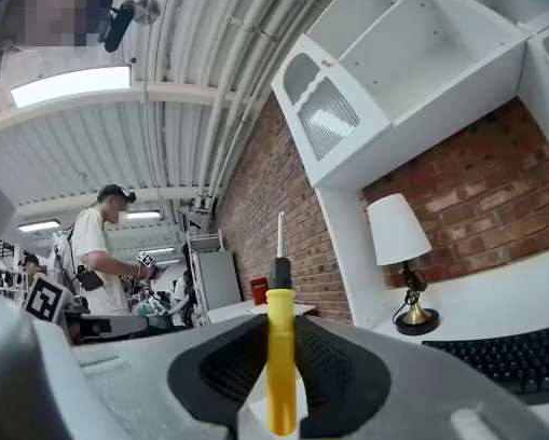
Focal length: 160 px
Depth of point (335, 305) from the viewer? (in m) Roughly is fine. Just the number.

0.83

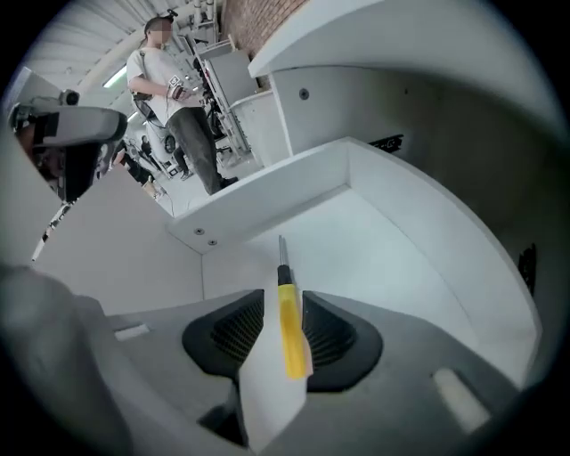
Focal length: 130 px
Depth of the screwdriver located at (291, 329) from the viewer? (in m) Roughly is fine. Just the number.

0.11

